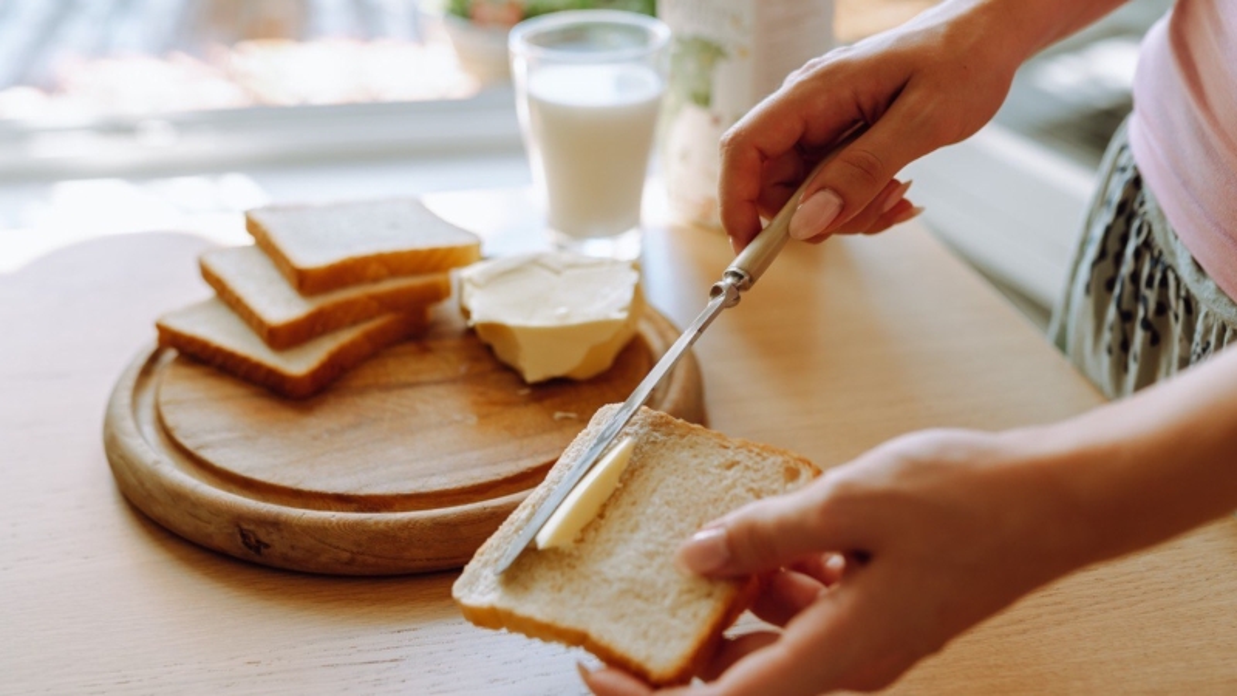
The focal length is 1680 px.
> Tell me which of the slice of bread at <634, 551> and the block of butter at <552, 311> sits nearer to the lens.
the slice of bread
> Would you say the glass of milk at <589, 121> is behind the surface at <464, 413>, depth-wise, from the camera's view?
yes
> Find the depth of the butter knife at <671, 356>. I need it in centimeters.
64.7 centimeters
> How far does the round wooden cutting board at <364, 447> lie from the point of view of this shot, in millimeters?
730 millimeters
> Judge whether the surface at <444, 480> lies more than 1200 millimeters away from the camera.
no
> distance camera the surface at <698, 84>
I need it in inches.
36.8 inches
